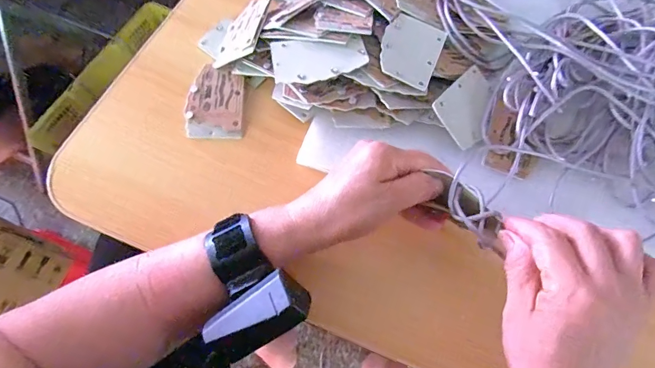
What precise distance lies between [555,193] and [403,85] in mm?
165

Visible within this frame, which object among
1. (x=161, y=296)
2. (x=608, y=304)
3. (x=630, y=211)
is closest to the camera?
(x=608, y=304)

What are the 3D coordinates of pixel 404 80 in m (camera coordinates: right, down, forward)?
(0.069, -0.093, 0.358)

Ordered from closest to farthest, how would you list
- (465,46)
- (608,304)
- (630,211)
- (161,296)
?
(608,304)
(161,296)
(630,211)
(465,46)

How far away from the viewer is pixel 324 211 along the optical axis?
280 millimetres

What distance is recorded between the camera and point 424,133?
0.369m

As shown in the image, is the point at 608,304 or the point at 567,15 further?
the point at 567,15

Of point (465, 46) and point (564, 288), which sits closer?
point (564, 288)

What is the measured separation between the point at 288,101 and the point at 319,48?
0.180 feet

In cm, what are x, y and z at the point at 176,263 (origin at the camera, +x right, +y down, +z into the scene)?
(-10.5, 5.6, 28.0)

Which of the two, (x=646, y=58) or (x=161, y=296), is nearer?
(x=161, y=296)

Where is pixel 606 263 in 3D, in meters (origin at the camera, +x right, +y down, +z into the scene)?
(0.161, 0.046, 0.230)

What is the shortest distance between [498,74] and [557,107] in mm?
68

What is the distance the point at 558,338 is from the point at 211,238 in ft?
0.733

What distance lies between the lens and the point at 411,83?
14.08 inches

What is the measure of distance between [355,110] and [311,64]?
0.058 meters

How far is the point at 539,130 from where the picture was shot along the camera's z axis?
0.366 metres

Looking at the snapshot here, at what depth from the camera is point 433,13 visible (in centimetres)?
40.5

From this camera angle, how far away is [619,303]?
219 millimetres

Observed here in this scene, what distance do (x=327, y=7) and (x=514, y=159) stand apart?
230 millimetres

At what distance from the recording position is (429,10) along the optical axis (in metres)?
0.406

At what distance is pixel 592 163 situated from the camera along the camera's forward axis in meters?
0.365

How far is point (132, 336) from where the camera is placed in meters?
0.277
